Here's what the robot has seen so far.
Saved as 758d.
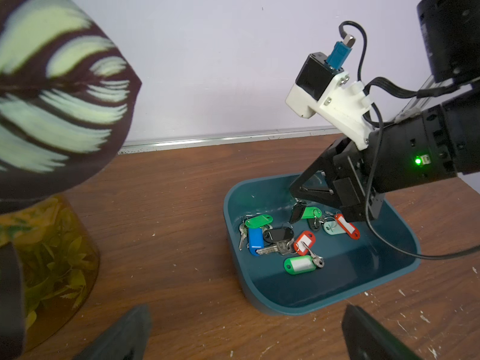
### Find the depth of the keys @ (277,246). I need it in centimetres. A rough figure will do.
About 29 centimeters.

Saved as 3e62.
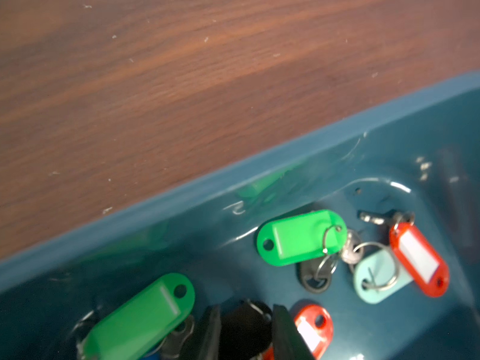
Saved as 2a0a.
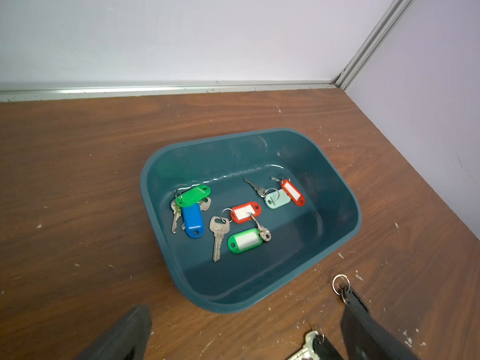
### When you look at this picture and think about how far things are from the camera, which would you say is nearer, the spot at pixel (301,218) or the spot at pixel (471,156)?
The spot at pixel (301,218).

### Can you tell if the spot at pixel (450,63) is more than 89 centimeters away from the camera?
No.

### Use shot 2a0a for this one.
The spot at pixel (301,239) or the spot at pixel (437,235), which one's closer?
The spot at pixel (301,239).

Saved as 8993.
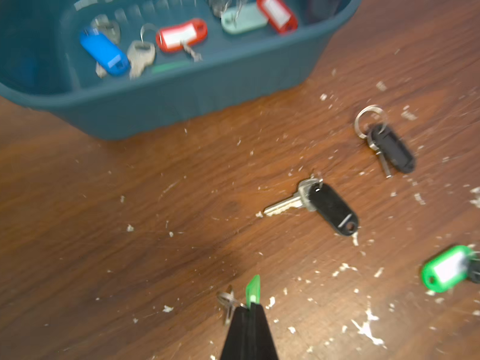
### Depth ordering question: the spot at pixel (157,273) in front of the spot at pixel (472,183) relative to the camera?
Yes.

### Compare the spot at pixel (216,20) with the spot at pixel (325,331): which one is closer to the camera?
The spot at pixel (325,331).

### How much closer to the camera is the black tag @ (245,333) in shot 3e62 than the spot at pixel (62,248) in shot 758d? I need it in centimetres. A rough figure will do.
10 centimeters.

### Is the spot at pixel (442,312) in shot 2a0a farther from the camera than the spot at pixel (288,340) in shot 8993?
Yes.

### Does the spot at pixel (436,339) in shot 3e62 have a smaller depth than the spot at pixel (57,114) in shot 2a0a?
Yes.

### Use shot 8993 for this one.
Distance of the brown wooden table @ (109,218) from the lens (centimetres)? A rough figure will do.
About 16 centimeters.

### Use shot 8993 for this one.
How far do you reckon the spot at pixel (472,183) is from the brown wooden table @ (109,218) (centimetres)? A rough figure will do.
About 32 centimeters.

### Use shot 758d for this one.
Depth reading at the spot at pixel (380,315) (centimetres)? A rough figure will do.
About 25 centimeters.

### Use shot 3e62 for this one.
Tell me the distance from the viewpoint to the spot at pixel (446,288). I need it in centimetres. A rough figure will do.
About 11 centimeters.

